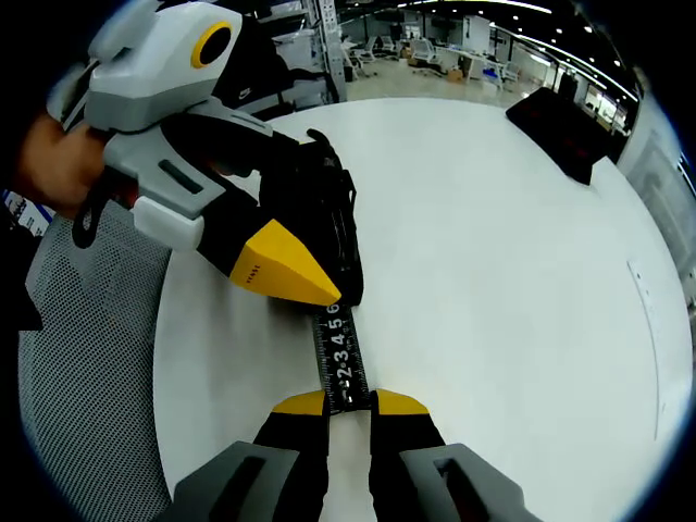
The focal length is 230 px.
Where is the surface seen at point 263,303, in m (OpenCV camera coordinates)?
(-0.066, 0.021, 0.165)

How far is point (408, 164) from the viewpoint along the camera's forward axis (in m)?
0.22

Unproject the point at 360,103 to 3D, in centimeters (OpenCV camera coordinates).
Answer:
(1.8, -31.6, 33.5)

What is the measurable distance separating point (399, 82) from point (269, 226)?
144.56 inches

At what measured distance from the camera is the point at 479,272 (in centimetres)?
15.6

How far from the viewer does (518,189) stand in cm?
19.7

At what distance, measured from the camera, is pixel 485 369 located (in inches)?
4.85

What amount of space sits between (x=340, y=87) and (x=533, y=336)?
0.83 m

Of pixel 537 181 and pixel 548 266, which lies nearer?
pixel 548 266

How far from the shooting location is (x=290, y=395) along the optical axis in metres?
0.13

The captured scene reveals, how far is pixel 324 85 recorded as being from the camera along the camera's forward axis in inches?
25.98

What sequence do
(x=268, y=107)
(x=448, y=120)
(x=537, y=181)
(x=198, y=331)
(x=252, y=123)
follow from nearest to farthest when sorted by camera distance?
(x=252, y=123)
(x=198, y=331)
(x=537, y=181)
(x=448, y=120)
(x=268, y=107)

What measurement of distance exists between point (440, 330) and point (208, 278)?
0.651ft

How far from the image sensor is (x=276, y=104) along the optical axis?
2.326 feet

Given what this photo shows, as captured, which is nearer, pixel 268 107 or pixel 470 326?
pixel 470 326

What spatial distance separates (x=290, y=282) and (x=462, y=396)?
0.12 m

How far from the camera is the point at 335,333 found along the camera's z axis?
13.3cm

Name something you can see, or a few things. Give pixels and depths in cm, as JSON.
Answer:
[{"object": "black rounded tape measure case", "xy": [323, 234], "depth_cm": 11.9}, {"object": "narrow black numbered blade", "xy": [338, 353], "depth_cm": 12.4}]
